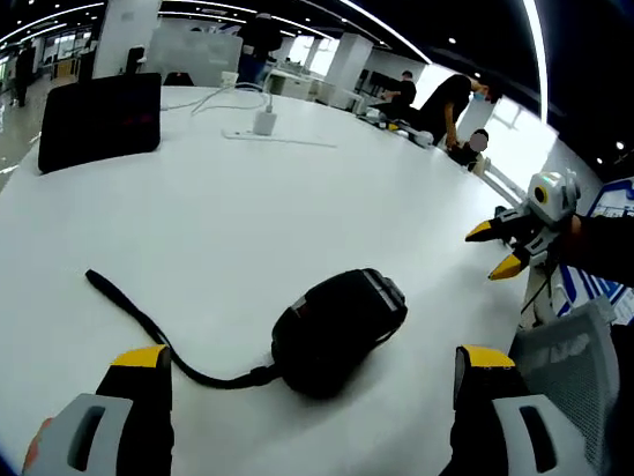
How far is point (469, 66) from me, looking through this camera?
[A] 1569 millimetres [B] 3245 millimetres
B
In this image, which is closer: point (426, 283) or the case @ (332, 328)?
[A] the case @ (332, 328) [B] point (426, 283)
A
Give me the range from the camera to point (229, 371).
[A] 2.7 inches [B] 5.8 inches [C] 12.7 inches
B
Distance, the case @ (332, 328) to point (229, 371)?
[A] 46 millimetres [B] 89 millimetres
B
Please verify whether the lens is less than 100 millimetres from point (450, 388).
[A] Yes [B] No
B
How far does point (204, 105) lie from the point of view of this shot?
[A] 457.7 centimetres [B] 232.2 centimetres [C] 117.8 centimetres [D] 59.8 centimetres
D
